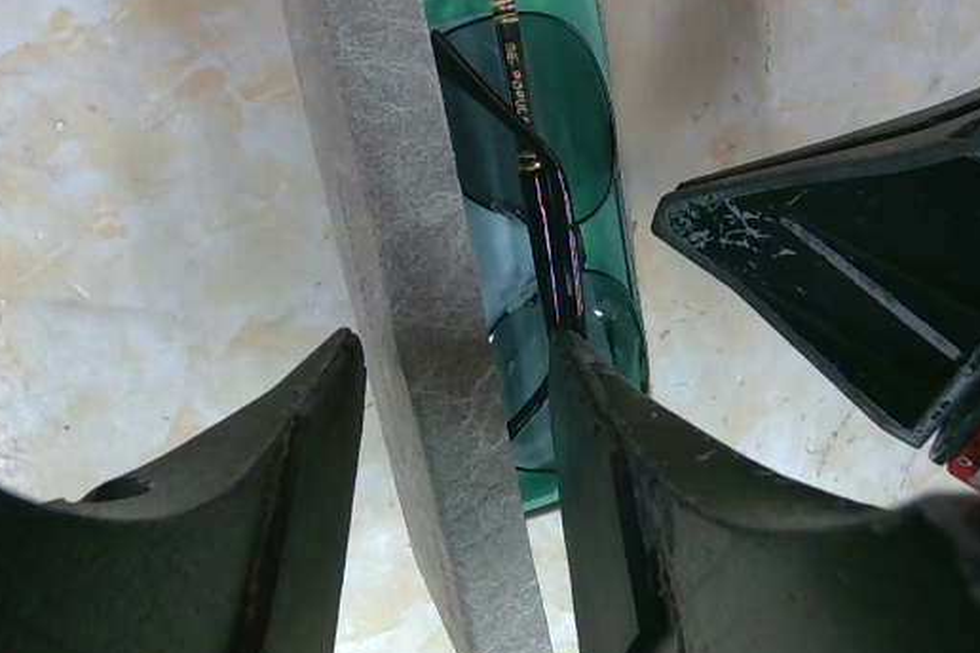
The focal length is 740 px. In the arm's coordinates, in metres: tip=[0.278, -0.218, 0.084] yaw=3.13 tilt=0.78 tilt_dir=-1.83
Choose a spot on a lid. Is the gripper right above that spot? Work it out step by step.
Lid: pixel (405, 236)
Spot straight below the gripper: (456, 351)
Gap right in the image ≈ -0.012 m
Gap up in the image ≈ 0.025 m
Image right, in the arm's axes = (cos(yaw), sin(yaw)) = (cos(3.13), sin(3.13)) = (-1.000, 0.012)
Image up, in the arm's axes = (-sin(yaw), cos(yaw)) = (-0.012, -1.000)
Move = gap right · image right + gap up · image up = -0.012 · (-1.000, 0.012) + 0.025 · (-0.012, -1.000) = (0.012, -0.025) m
New position = tip + move = (0.278, -0.218) + (0.012, -0.025) = (0.290, -0.243) m
Length of the move = √(0.012² + (-0.025)²) = 0.028 m
Lined up (within 0.02 m)? 0.028 ≥ 0.02, so no
